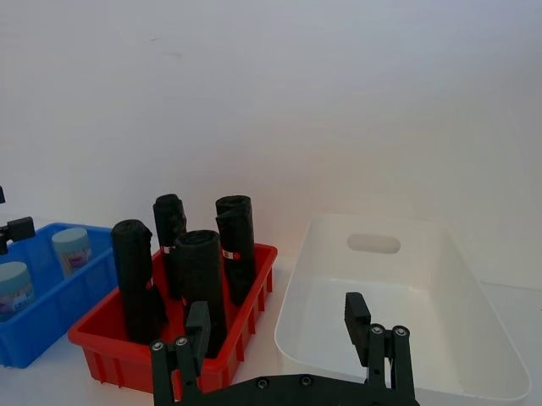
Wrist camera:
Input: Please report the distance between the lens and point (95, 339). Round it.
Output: 13 inches
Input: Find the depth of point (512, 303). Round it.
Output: 19 inches
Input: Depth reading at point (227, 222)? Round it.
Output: 17 inches
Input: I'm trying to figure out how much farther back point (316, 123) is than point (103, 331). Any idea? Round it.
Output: 5 inches
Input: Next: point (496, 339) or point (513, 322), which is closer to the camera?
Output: Point (496, 339)
